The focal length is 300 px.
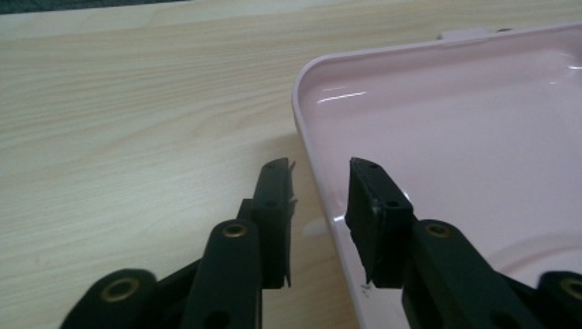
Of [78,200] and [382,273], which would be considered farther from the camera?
[78,200]

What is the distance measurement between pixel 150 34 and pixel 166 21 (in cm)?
1.8

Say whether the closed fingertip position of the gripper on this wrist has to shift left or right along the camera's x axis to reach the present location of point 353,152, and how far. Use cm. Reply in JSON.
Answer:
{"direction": "right", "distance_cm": 2.9}

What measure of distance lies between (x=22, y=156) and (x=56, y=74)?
0.063 m

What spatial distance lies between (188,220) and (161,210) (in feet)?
0.068

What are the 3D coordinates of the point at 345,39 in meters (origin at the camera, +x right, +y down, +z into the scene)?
(0.048, -0.113, 0.266)

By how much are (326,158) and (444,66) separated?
119 mm

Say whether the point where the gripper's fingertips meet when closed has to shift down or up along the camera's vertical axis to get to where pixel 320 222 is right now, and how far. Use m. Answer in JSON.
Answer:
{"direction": "down", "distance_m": 0.038}

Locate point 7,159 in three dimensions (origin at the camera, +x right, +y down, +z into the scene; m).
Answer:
(-0.192, -0.003, 0.201)

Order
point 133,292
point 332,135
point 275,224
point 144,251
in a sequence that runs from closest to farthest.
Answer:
point 133,292, point 275,224, point 332,135, point 144,251

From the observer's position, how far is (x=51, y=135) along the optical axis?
20.8 cm

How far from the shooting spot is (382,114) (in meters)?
0.198

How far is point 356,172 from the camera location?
0.094 metres

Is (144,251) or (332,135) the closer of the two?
(332,135)

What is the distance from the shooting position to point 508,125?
21.7 cm

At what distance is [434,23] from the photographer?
0.943 feet

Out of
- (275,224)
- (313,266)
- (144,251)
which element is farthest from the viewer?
(313,266)

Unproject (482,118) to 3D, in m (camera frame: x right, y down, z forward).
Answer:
(0.138, -0.033, 0.213)

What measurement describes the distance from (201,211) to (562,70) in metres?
0.315

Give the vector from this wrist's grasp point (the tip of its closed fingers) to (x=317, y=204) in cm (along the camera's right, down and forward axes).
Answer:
(1.1, 2.5, 12.4)

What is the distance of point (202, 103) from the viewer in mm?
233

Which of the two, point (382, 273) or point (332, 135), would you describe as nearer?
point (382, 273)

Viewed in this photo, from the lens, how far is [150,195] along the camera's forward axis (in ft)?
0.704

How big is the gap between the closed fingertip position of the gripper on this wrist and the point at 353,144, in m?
0.083

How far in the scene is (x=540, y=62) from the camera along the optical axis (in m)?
0.244

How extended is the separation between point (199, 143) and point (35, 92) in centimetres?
11.9

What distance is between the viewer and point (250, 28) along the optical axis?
0.822 feet
